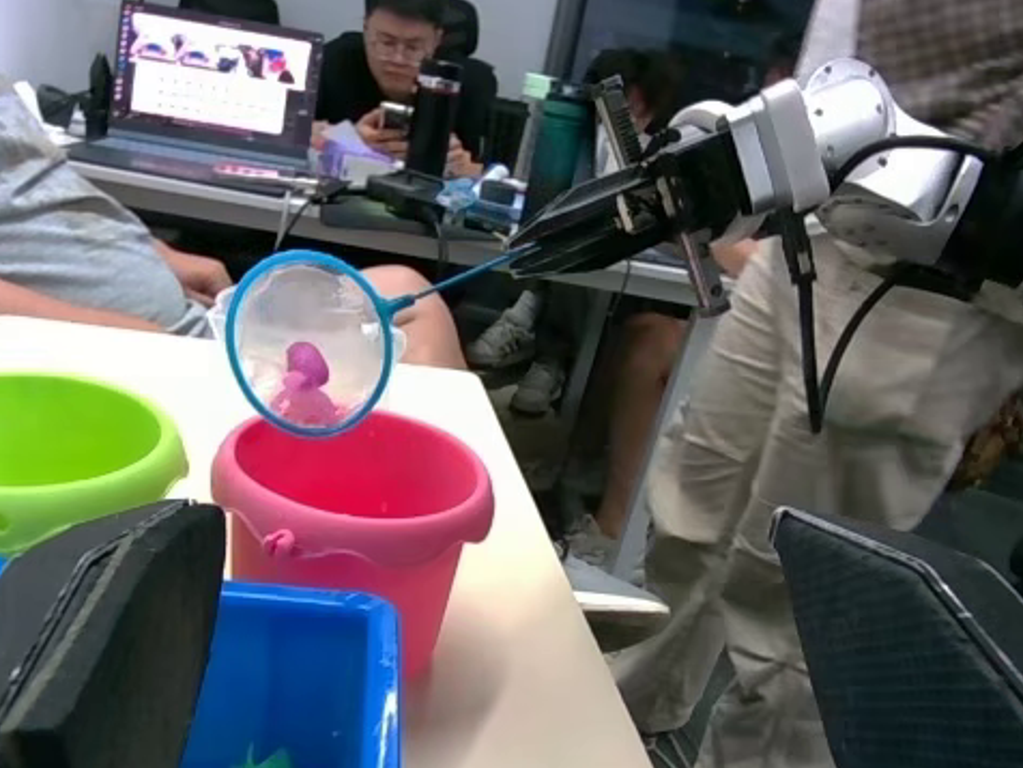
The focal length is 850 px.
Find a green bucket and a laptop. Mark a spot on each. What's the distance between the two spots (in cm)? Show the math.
Green bucket: pixel (76, 446), depth ≈ 38.3 cm
Laptop: pixel (213, 97), depth ≈ 141.2 cm
Offset in the image plane ≈ 68.1 cm
Depth offset = 141.2 − 38.3 = 102.9 cm
Straight-line distance = √(offset in the image plane² + depth offset²) = √(68.1² + 102.9²) = 123.4 cm
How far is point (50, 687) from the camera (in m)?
0.059
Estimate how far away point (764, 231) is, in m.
0.398
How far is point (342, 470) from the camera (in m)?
0.400
